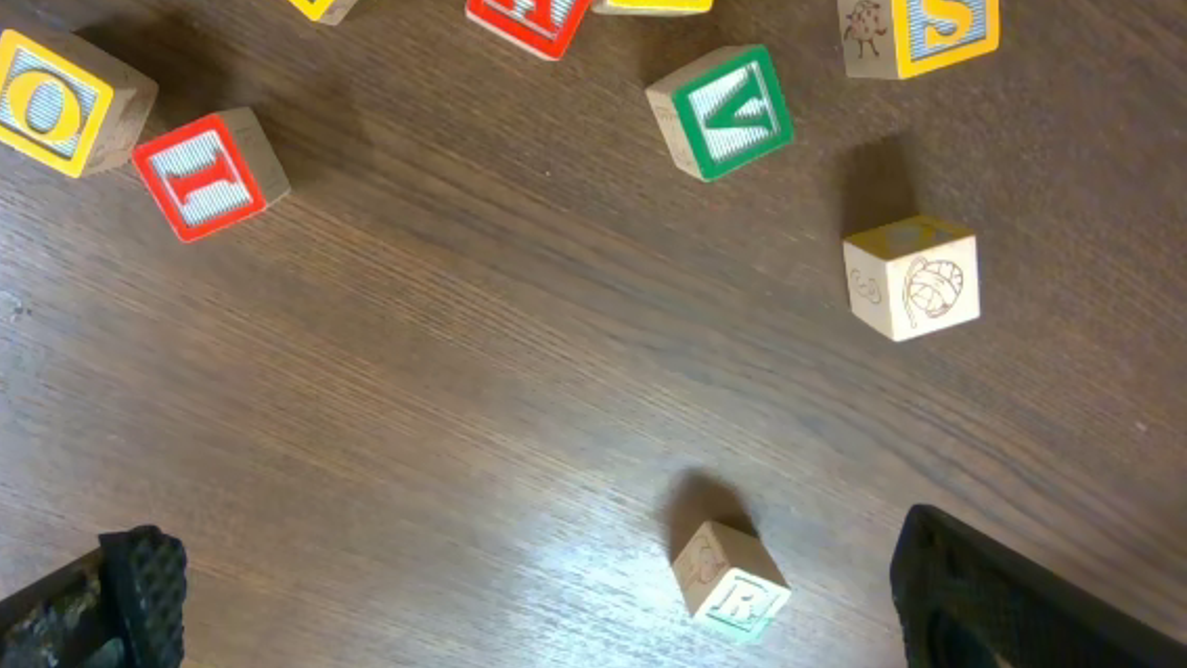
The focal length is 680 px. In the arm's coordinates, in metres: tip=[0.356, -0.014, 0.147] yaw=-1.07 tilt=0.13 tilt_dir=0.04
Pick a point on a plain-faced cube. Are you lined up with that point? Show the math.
Plain-faced cube: pixel (911, 279)
Going straight down, the gripper lands at: (490, 267)
Gap right in the picture ≈ 0.137 m
Gap up in the picture ≈ 0.004 m
Picture right, in the arm's axes = (cos(yaw), sin(yaw)) = (cos(-1.07), sin(-1.07)) = (0.480, -0.877)
Picture up, in the arm's axes = (-sin(yaw), cos(yaw)) = (0.877, 0.480)
Move = gap right × picture right + gap up × picture up = 0.137 × (0.480, -0.877) + 0.004 × (0.877, 0.480) = (0.069, -0.118) m
Target = tip + move = (0.356, -0.014) + (0.069, -0.118) = (0.425, -0.132) m
Distance to move = √(0.069² + (-0.118)²) = 0.137 m
Lined up (within 0.02 m)? 0.137 ≥ 0.02, so no
